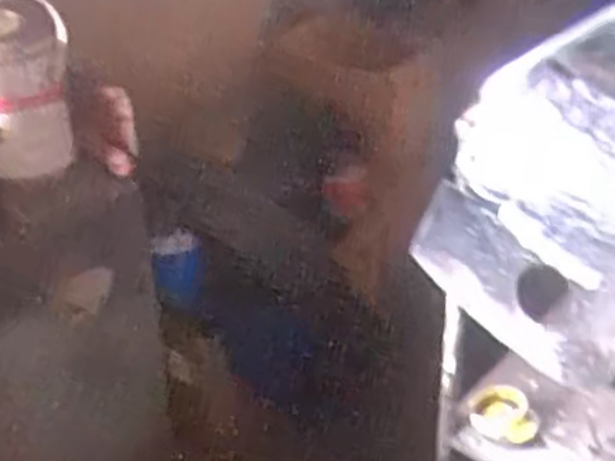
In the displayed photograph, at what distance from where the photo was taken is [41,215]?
1.296 m

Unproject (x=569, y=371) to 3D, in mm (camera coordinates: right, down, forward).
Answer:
(300, 161, 999)

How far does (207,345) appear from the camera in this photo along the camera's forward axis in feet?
4.698

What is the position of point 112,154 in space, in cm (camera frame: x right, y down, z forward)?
(-27.7, -10.8, 133.1)

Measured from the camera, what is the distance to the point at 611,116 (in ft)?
3.054

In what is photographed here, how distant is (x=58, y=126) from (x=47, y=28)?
14.5 cm

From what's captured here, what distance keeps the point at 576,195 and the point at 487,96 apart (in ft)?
0.556

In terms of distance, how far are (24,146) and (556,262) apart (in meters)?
0.733

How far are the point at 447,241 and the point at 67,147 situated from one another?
0.553m

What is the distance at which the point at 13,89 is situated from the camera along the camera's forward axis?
1.248m

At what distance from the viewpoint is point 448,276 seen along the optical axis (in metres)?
1.049

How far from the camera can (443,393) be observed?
1.271m

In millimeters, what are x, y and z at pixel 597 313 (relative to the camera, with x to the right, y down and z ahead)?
(312, 89, 937)

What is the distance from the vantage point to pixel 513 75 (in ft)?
3.343

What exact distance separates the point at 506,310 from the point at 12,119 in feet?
2.303

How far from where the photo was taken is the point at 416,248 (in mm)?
1036

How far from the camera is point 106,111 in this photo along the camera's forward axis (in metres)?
1.314

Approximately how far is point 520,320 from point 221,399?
602mm
